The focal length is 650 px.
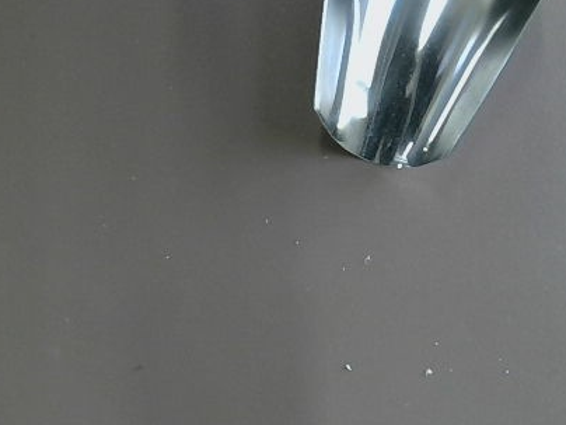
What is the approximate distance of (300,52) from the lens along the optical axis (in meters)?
0.32

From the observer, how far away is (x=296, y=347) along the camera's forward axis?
1.050 feet

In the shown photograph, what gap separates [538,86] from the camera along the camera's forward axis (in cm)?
30.9

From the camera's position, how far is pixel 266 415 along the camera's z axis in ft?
1.05

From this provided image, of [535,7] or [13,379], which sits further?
[13,379]

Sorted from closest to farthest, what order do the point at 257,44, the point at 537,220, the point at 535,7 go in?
1. the point at 535,7
2. the point at 537,220
3. the point at 257,44

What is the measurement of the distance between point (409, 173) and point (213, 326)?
124 mm

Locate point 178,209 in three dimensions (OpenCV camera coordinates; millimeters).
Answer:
(-52, -1, 330)

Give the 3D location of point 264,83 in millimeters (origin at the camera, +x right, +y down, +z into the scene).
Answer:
(-9, -64, 326)

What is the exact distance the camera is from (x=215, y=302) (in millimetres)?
326

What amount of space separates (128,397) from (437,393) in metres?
0.15

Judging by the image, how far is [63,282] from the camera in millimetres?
337

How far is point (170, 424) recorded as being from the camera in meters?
0.33

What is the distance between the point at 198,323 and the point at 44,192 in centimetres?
10.4

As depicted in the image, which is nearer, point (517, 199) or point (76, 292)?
point (517, 199)

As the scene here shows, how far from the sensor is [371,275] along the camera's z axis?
0.32 m

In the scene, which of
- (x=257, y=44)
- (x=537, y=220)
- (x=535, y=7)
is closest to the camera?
(x=535, y=7)

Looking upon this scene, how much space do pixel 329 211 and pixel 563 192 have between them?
11.3 cm

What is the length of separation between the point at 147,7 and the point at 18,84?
7.7 cm

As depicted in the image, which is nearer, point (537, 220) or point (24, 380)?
point (537, 220)

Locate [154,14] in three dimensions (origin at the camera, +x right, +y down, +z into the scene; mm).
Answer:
(-64, -99, 335)

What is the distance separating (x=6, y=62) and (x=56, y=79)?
0.093 ft

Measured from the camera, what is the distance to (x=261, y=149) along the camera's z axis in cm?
32.5
